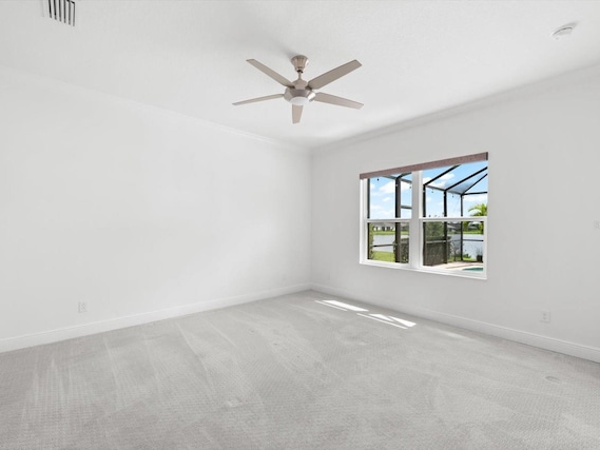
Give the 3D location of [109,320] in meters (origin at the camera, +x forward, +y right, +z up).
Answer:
(3.34, -2.15, -1.08)

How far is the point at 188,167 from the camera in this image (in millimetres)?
3987

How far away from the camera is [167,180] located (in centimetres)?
380

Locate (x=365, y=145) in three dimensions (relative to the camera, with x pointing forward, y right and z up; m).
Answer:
(4.71, 1.02, 1.24)

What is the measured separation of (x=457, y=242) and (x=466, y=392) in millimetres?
2137

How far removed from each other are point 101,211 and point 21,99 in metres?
1.24

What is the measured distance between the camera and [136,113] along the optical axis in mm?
3514

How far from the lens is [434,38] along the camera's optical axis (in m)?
2.27

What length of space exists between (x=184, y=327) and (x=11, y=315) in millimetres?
1577

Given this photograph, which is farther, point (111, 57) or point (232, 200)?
point (232, 200)

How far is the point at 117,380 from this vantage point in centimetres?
231

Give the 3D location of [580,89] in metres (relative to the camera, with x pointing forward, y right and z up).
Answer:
(2.80, 2.59, 1.26)

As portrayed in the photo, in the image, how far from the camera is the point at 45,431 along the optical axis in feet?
5.71

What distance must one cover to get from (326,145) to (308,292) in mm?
2605

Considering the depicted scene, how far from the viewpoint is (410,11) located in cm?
199

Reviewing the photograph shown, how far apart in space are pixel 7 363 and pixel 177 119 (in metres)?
3.01

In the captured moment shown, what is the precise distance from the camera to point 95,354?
2.75 metres

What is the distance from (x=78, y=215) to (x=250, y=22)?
262 centimetres

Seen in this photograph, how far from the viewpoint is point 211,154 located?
13.8 feet

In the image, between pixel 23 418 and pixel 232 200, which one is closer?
pixel 23 418

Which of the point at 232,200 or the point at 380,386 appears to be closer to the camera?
the point at 380,386

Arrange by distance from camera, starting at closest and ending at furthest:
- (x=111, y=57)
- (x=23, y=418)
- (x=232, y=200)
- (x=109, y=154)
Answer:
(x=23, y=418), (x=111, y=57), (x=109, y=154), (x=232, y=200)

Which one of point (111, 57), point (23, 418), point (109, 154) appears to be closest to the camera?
point (23, 418)
